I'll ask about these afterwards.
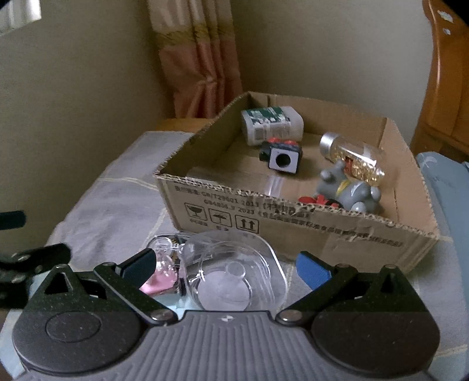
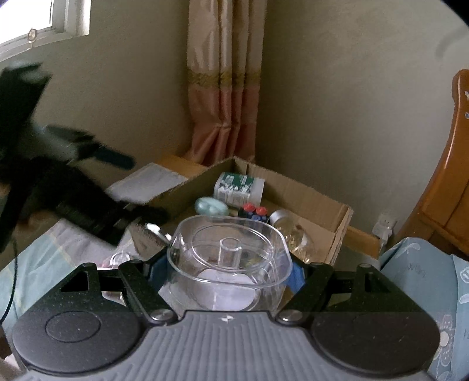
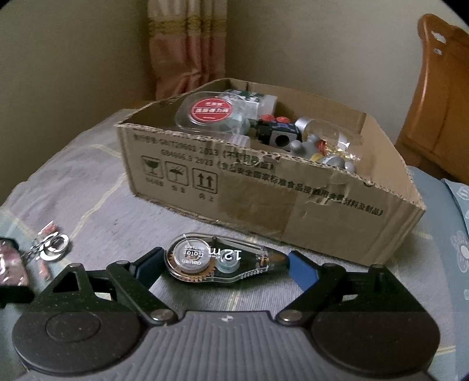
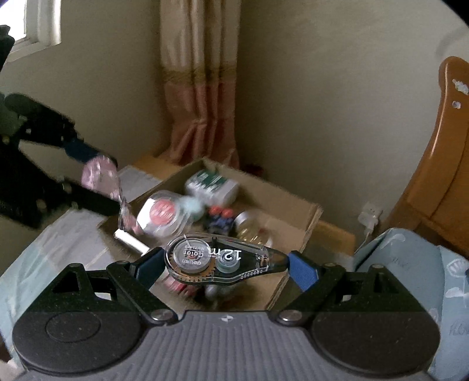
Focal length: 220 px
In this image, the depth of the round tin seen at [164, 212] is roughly 319 millimetres.
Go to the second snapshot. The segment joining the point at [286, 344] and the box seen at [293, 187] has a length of 355 millimetres.
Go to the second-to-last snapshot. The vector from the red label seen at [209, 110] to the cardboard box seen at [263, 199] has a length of 123 millimetres.
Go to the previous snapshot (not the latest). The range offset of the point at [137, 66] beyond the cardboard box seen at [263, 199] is 406 millimetres.
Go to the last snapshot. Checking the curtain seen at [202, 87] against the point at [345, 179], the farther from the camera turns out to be the point at [345, 179].
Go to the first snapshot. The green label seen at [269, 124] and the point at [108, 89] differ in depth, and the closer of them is the green label seen at [269, 124].
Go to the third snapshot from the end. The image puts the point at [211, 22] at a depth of 463 millimetres.
